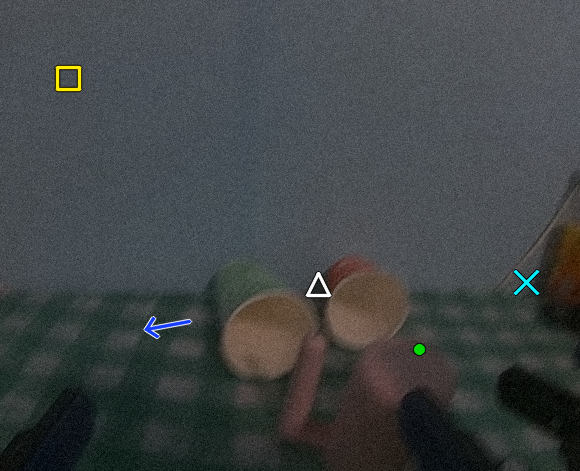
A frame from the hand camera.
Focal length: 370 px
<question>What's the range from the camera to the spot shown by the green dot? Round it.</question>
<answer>approximately 22 cm</answer>
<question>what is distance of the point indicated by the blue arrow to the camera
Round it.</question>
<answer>approximately 36 cm</answer>
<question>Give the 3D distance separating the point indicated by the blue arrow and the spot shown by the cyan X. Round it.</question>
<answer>approximately 60 cm</answer>
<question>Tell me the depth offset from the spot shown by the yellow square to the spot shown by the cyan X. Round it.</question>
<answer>approximately 22 cm</answer>
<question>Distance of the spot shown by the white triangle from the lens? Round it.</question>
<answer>approximately 48 cm</answer>
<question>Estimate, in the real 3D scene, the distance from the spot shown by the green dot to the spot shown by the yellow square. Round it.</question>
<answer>approximately 42 cm</answer>
